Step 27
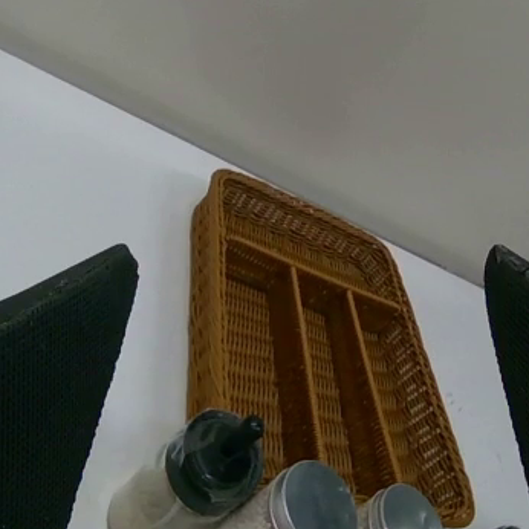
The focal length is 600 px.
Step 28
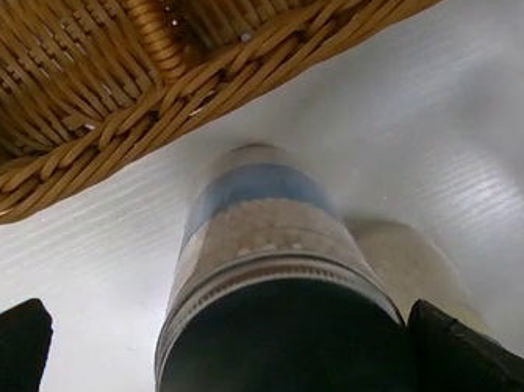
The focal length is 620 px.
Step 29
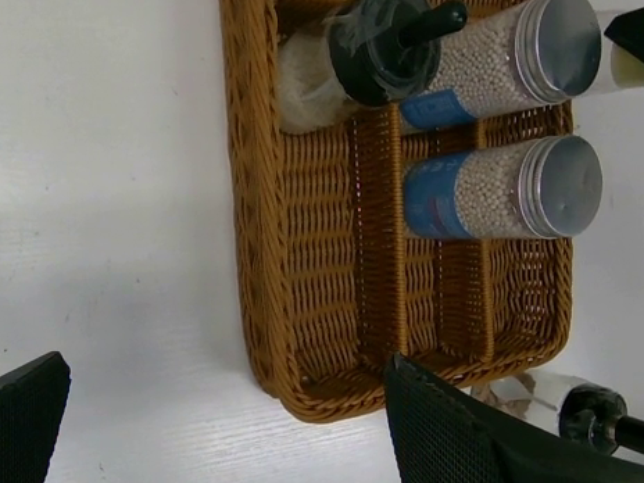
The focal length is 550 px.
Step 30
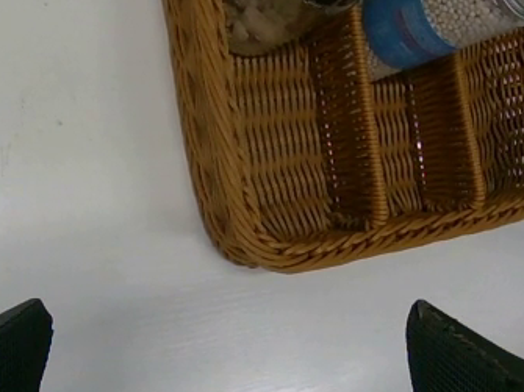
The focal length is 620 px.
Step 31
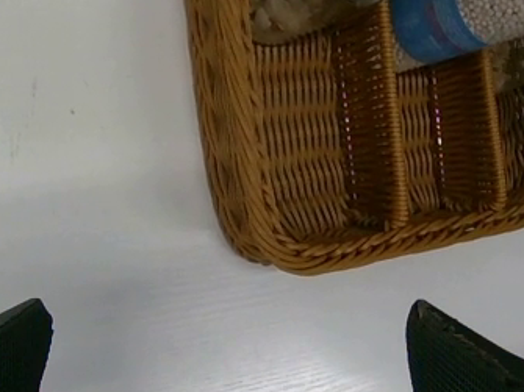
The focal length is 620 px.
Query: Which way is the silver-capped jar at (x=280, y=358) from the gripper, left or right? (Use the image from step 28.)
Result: right
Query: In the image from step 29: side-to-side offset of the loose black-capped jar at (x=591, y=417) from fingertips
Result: right 275 millimeters
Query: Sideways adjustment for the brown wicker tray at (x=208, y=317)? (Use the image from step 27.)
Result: left 108 millimeters
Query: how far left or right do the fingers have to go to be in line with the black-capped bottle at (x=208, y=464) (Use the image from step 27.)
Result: left 71 millimeters
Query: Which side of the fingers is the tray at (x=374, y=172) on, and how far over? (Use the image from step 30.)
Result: right 81 millimeters
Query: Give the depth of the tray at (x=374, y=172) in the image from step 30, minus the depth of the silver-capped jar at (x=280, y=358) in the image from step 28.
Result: 246 millimeters
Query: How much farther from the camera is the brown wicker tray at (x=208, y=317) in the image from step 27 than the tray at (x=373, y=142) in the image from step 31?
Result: 179 millimeters
